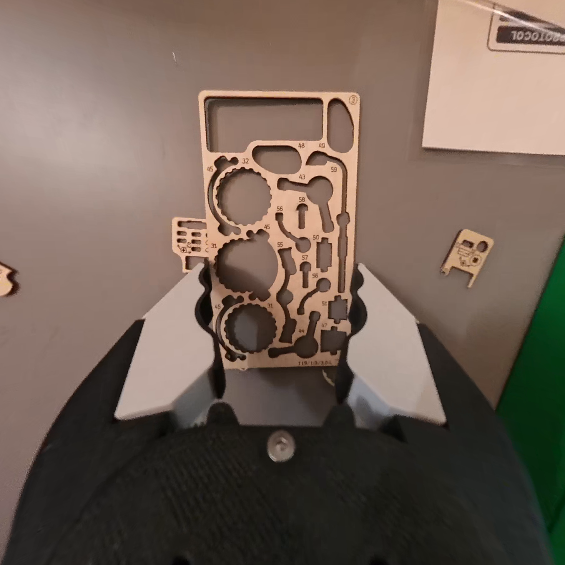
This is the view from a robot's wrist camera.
Camera distance of point 184,51? Round it.
~13 cm

How far away does point 103,180 sit from the point where this was shot? Round it.
~14 cm

At what distance from the camera does point 50,202 appear? Round it.
~15 cm

Which of these is closer to the viewer: point 554,6 or point 39,400?
Point 554,6

Can you tell if point 271,98 is more than 20 cm away from the camera? Write 1 for yes and 0 for no.
0

Estimate the distance between the camera and point 350,69. Round it.
~13 cm

